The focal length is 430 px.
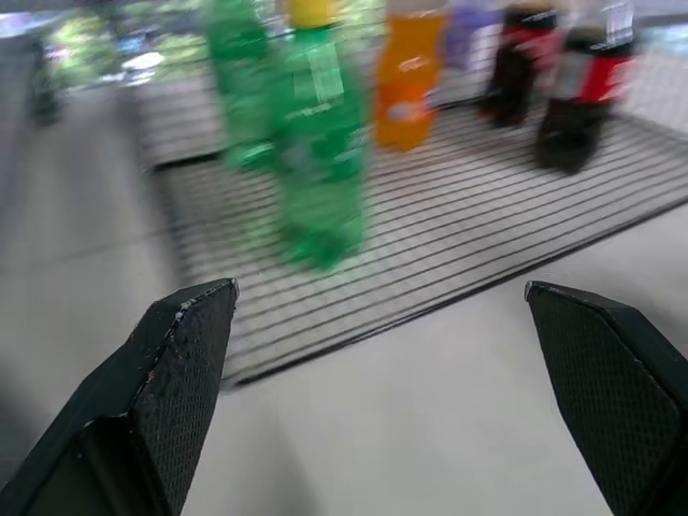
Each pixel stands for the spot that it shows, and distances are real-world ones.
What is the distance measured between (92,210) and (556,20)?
0.428 m

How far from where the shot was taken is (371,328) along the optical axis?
236 millimetres

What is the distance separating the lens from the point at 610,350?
2.78 inches

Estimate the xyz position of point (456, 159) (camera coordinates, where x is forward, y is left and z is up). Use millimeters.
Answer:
(396, -106, 94)

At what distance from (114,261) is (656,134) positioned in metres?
0.509

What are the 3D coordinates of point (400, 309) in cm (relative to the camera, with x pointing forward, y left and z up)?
(24.8, -3.3, -2.8)

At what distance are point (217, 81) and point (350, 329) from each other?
0.221 m

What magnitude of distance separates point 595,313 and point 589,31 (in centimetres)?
32.5

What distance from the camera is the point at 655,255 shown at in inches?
11.16

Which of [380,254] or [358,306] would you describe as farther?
[380,254]

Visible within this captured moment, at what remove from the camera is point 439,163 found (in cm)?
38.9

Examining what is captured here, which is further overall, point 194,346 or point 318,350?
point 318,350

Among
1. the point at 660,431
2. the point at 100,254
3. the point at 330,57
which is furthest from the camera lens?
the point at 100,254

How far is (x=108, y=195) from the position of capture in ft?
1.142

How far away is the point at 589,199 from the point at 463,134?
0.479 feet

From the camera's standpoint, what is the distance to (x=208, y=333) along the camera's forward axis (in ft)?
0.272

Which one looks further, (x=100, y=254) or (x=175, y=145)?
(x=175, y=145)

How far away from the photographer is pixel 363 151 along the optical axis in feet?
0.780

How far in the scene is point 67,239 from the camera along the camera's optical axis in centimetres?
30.4

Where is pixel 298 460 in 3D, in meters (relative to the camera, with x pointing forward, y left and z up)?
(0.177, 0.019, -0.084)

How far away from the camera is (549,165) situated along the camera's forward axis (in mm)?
365

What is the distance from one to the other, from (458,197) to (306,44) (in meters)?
0.189

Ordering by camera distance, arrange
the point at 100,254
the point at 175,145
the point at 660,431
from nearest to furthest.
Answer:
the point at 660,431
the point at 100,254
the point at 175,145
